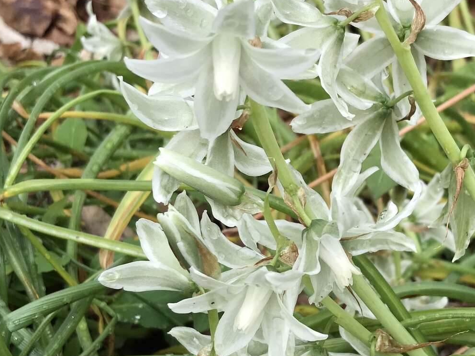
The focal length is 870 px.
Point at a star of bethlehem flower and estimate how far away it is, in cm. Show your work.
Location: (221, 52)
Edge pixels: (146, 3), (303, 105)
Size in the image = √((303 - 146)² + (105 - 3)²) = 187 px
True size ≈ 4.2 cm
Depth = focal length · true size / size in the image = 870 · 4.2 / 187 = 19.5 cm
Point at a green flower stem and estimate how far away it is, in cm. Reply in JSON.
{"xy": [471, 179], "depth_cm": 24.3}
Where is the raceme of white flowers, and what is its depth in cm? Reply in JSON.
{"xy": [212, 145], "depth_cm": 21.9}
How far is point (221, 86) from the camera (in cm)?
19.2
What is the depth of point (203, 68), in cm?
19.7
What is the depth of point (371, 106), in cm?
23.9
